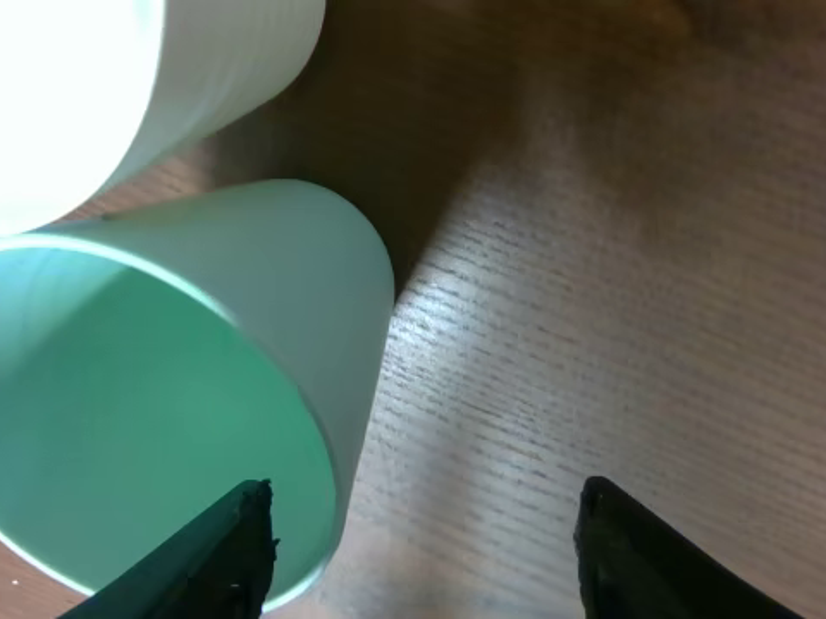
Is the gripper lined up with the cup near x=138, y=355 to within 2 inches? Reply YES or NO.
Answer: NO.
